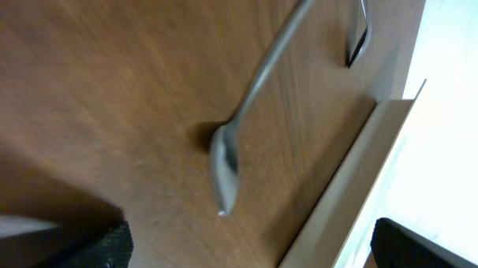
If depth is the z coordinate along the optical axis, pointing away from the lens, is the depth of the metal spoon seen at 223,144 higher than that of the metal utensil seen at 364,42?
no
Suppose a detector swapped the horizontal pixel positions of the metal spoon seen at 223,144 and the metal utensil seen at 364,42, with x growing rightward. Would the x-value it gives the metal spoon seen at 223,144 be too large or too small?
too large
Exchanging the metal utensil seen at 364,42 with the metal spoon seen at 223,144, does the metal spoon seen at 223,144 travel toward the image's left or right side?
right
Sweeping your gaze down the frame from its upper edge, which would you notice first, the metal utensil seen at 364,42 or the metal spoon seen at 223,144?
the metal utensil
